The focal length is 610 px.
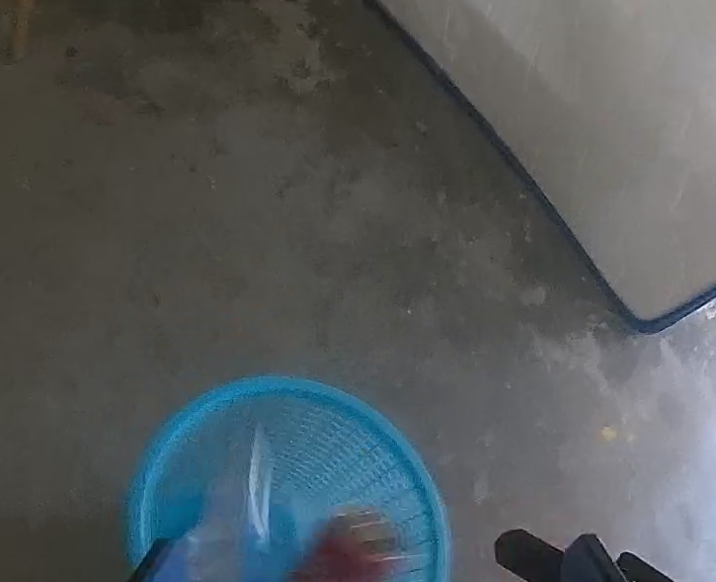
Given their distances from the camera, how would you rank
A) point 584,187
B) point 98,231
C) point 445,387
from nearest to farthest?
point 98,231
point 445,387
point 584,187

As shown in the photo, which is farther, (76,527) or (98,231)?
(98,231)

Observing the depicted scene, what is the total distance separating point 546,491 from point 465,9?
3.307ft

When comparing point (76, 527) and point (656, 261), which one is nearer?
point (76, 527)

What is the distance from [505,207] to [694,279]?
395mm

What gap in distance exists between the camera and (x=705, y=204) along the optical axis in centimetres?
98.8

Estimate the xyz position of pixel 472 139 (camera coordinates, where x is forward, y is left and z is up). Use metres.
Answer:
(1.241, -0.236, 0.323)

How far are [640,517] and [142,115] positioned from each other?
102.7 centimetres

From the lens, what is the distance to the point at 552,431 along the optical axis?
2.907 ft

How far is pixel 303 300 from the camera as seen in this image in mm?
817

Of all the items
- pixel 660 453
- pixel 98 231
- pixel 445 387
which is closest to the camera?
pixel 98 231

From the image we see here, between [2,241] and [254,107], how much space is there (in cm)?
49.0

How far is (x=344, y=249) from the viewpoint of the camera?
0.90 meters

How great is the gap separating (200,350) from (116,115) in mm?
423

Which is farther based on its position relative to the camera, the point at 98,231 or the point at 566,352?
the point at 566,352

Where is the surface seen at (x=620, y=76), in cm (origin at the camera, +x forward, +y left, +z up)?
(104.0, -49.0, 42.8)

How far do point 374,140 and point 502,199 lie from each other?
0.28 meters

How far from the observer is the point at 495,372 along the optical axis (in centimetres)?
89.8

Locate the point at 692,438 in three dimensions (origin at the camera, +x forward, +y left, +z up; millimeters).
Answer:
(1052, -667, -271)

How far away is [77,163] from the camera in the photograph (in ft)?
2.57

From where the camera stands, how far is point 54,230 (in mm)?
713

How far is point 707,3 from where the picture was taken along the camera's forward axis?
2.885ft

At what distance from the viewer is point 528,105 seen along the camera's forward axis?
1193 millimetres
